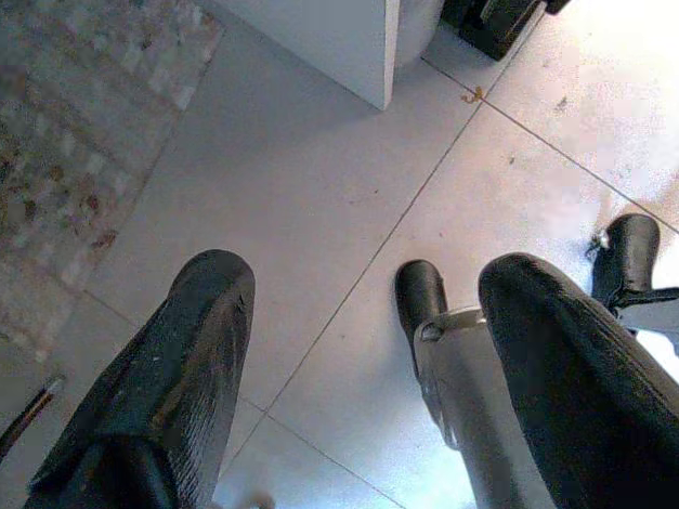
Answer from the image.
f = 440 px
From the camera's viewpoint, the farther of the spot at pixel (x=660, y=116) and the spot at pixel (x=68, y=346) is the spot at pixel (x=68, y=346).
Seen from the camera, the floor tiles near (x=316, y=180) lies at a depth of 24.5 in.
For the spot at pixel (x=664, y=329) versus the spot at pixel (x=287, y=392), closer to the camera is the spot at pixel (x=664, y=329).
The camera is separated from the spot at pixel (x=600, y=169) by 23.1 in.
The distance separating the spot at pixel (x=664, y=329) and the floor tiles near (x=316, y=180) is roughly 18.1 in.
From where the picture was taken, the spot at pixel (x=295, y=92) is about 24.1 in away.
